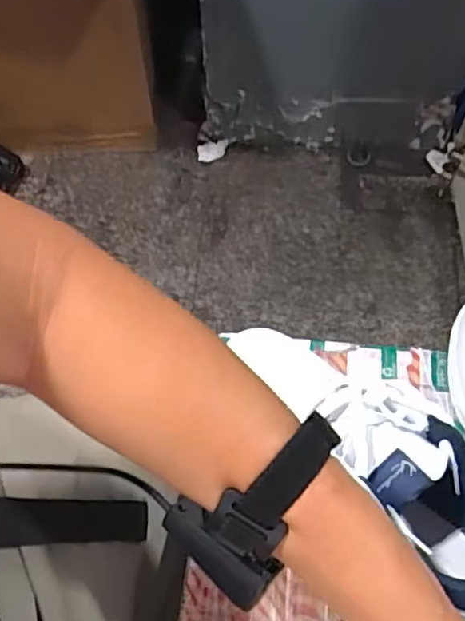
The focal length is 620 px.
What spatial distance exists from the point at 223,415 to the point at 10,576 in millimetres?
236

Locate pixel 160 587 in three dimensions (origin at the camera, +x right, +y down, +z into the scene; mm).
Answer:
(-61, 234, 494)

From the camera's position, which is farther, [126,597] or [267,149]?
[267,149]

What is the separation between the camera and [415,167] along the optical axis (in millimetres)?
1604

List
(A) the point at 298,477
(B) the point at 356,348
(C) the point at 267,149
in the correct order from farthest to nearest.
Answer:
(C) the point at 267,149
(B) the point at 356,348
(A) the point at 298,477

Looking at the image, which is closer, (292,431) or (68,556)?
(292,431)

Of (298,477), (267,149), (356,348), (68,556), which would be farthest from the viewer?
(267,149)

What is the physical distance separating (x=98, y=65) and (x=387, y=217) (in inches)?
28.29

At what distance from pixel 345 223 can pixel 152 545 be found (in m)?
1.156

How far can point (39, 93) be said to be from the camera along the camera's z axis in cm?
154.6

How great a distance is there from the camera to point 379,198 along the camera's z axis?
5.155ft

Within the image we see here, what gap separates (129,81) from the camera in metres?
1.441

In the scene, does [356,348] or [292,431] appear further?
[356,348]

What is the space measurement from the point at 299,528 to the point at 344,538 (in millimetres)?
22

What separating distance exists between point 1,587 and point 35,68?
131.5cm

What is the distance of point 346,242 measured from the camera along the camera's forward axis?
1.504 m

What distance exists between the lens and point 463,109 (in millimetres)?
1500

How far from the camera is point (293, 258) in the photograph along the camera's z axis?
1500 millimetres

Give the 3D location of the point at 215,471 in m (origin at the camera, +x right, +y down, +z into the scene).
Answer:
(-0.008, 0.079, 0.291)

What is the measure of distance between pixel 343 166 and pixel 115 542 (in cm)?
132.9

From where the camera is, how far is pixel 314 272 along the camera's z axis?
1458mm

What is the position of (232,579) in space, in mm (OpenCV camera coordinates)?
(0, 150, 327)

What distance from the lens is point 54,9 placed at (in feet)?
4.333
